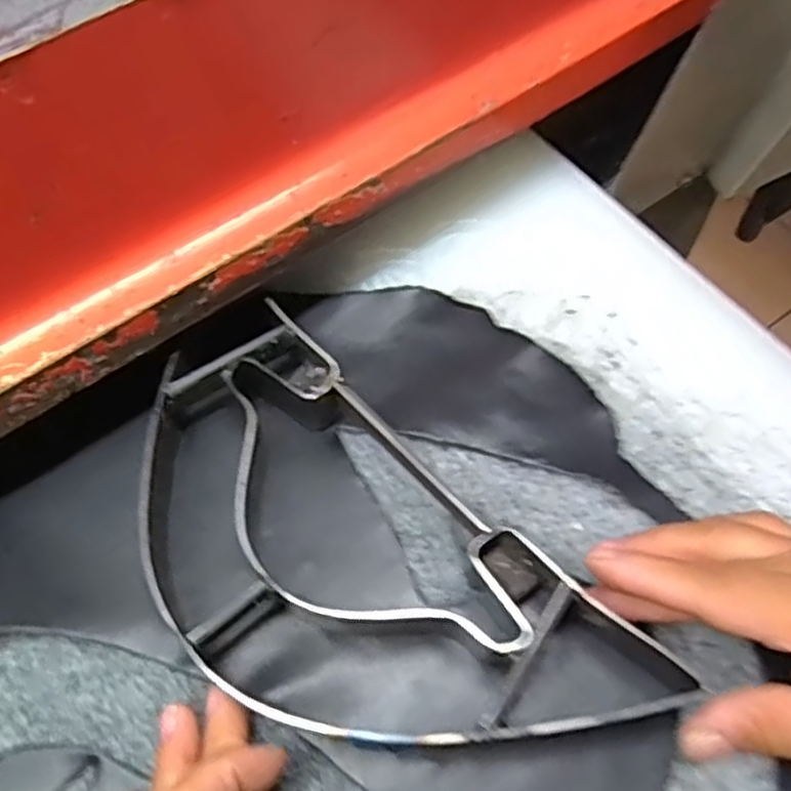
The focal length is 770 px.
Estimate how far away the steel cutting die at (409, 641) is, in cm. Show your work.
Opposite edges: (176, 352), (600, 727)
Real span: about 22.2 cm
Span in pixels = sqrt((600 - 176)^2 + (727 - 352)^2) = 566 px
Depth = focal length * real span / span in pixels = 770 * 22.2 / 566 = 30.2 cm
